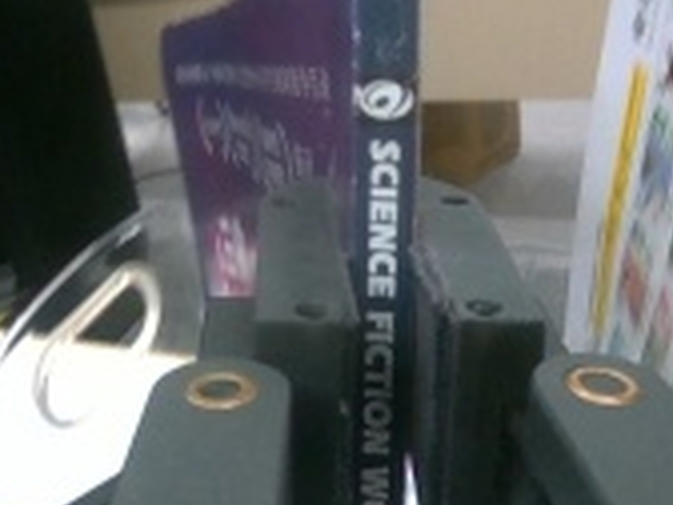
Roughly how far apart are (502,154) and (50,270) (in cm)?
108.4

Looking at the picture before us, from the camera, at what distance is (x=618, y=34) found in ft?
0.847

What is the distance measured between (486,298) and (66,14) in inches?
57.63

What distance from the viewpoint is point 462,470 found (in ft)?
0.290

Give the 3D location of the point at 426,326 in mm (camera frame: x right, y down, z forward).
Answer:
(9, 7, 91)

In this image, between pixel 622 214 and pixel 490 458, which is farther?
pixel 622 214

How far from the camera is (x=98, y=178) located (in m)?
1.578

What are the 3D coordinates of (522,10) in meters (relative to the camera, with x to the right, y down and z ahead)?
(0.319, -0.418, 1.495)

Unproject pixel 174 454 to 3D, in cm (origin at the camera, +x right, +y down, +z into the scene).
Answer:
(-1.2, 1.5, 6.7)

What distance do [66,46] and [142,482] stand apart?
149.5 cm

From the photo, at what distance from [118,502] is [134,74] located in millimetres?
1923

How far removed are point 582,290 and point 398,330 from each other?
223 millimetres

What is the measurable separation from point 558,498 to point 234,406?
0.089ft

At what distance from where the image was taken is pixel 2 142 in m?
1.536

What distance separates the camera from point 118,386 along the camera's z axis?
1.742 ft

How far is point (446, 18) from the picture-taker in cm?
155.3

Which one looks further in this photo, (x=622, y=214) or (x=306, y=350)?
(x=622, y=214)

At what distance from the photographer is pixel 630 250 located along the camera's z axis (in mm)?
262

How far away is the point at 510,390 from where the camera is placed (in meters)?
0.086

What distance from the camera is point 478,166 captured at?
6.733 feet
